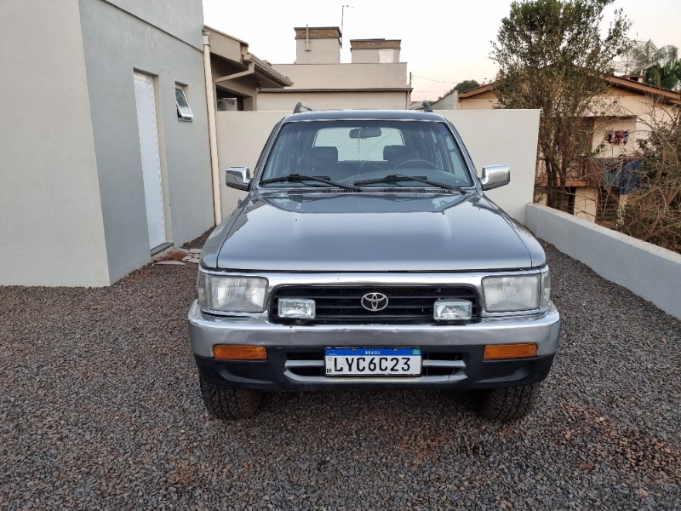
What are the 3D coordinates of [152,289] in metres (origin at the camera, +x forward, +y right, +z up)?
(5.71, -2.09, -0.38)

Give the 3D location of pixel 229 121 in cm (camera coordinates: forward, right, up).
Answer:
(980, -213, 257)

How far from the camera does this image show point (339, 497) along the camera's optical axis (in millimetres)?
2393

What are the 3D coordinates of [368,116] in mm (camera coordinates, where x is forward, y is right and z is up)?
(3990, 215, 1084)

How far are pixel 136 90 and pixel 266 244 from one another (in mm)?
5377

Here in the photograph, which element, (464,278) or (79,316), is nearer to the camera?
(464,278)

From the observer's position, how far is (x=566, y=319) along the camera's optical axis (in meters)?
4.75

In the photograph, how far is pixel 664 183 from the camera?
21.8 ft

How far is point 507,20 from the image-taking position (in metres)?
13.1

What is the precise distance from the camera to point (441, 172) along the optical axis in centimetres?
362

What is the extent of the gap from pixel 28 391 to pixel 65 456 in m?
1.00

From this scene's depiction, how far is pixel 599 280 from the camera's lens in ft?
19.8

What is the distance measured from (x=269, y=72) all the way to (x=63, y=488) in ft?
36.9

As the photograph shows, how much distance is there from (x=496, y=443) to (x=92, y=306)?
4132mm

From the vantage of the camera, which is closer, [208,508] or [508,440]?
[208,508]

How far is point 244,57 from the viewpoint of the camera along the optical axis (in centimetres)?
1012

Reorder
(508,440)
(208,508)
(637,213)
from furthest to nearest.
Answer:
(637,213) → (508,440) → (208,508)

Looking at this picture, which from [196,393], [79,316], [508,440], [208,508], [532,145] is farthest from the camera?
[532,145]

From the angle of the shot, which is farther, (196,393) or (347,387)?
(196,393)

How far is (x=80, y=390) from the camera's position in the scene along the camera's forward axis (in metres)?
3.46

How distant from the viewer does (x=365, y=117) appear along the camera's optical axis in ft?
13.1

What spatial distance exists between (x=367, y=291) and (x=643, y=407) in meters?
2.07

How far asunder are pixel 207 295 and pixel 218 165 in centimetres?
781
